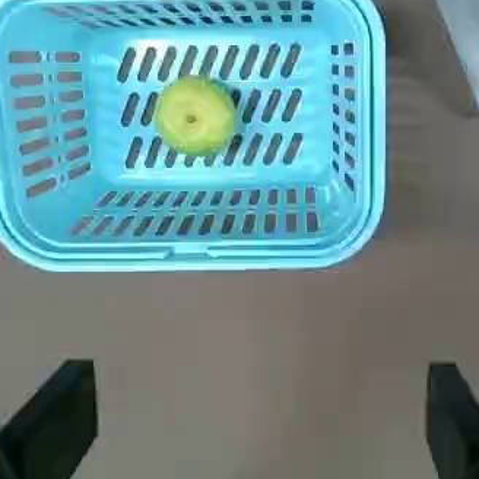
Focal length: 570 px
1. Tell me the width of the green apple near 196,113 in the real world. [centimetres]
Around 8.0 centimetres across.
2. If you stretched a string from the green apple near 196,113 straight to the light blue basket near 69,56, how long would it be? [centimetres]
Around 14.0 centimetres.
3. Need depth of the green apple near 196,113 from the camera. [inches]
About 21.6 inches.
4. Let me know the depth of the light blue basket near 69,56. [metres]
About 0.558 metres from the camera.
